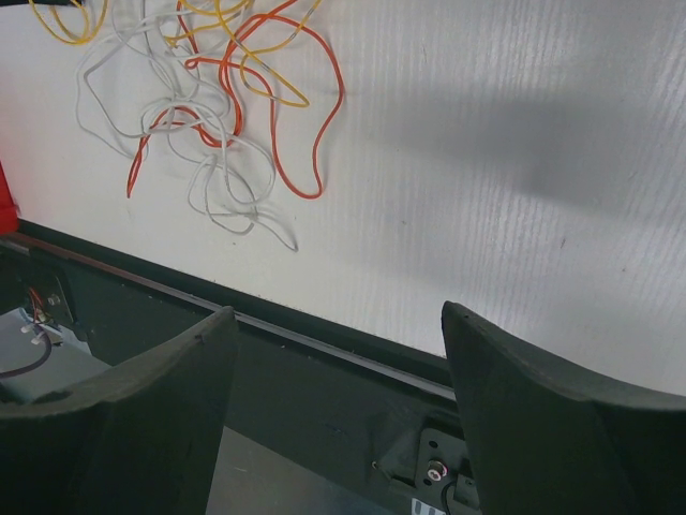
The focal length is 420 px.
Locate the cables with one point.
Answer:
(220, 102)

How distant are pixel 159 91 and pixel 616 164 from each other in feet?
0.885

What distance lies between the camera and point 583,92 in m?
0.167

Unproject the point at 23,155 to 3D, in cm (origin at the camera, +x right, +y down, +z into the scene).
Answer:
(-30.8, -10.4, 39.6)

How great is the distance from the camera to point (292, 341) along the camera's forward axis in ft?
1.060

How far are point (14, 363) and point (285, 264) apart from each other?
0.643m

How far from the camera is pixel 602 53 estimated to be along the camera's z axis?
0.159m

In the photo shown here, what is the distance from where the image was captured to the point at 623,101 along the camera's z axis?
0.162 meters

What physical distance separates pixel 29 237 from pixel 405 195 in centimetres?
45.2

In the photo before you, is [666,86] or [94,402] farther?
[666,86]

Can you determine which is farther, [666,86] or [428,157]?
[428,157]

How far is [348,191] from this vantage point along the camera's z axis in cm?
24.0

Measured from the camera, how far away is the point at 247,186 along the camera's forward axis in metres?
0.275

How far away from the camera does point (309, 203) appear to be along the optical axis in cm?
25.7

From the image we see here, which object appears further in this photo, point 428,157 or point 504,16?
point 428,157

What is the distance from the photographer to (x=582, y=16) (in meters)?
0.157

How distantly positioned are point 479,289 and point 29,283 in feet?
1.676

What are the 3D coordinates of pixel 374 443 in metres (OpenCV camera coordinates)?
(0.023, 0.136, 0.314)
